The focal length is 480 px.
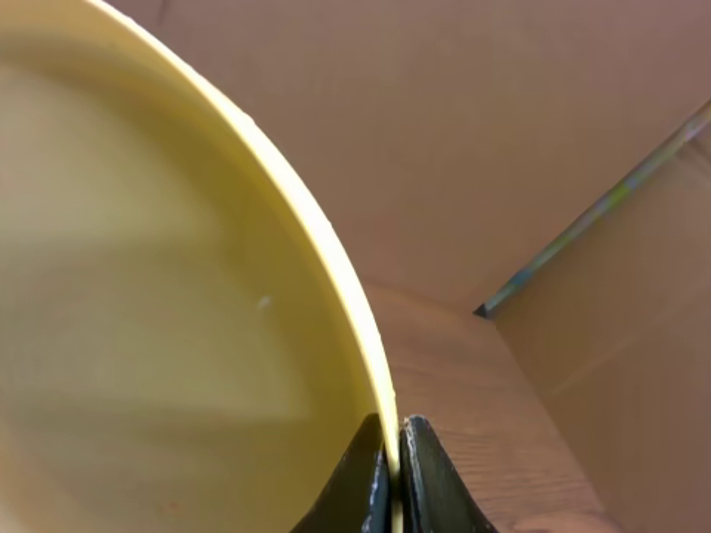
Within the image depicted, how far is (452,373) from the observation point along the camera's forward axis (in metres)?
0.690

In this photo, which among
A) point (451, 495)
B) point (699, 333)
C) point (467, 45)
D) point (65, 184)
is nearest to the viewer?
point (451, 495)

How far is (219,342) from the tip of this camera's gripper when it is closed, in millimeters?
49

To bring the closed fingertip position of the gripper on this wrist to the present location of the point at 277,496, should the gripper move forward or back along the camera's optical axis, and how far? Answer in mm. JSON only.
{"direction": "forward", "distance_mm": 26}

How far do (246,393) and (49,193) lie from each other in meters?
0.071

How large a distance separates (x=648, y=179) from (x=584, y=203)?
0.387 feet

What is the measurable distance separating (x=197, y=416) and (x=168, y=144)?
68 millimetres

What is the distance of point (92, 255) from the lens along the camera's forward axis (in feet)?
0.422

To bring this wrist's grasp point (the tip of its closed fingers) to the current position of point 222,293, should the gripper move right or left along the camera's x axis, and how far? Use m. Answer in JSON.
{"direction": "left", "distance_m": 0.038}

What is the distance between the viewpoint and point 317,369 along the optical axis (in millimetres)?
106

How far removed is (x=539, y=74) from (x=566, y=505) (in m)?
0.561

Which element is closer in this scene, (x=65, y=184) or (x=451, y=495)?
(x=451, y=495)

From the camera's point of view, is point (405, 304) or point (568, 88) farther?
point (405, 304)

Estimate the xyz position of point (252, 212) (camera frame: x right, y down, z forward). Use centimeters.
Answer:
(-2.1, -1.1, 10.3)

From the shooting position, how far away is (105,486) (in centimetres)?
14.3

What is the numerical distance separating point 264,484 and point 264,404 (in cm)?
2.3

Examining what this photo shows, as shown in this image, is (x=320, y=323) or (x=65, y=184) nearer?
(x=320, y=323)

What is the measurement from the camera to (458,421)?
0.611 m

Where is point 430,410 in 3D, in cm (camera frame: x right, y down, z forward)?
(9.4, 18.0, 59.2)

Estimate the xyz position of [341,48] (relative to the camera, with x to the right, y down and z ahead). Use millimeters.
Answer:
(-14, -230, 506)

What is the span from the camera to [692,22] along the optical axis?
0.588 m

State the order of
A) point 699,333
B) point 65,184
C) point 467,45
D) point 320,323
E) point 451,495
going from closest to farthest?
point 451,495
point 320,323
point 65,184
point 467,45
point 699,333

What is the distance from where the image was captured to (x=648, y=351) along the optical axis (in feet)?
2.275

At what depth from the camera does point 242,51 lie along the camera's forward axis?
1.585 ft

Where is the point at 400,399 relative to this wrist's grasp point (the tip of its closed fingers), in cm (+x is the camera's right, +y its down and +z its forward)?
(4.7, 12.4, 47.9)

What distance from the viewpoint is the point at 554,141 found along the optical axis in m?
0.662

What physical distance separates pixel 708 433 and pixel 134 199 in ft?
2.494
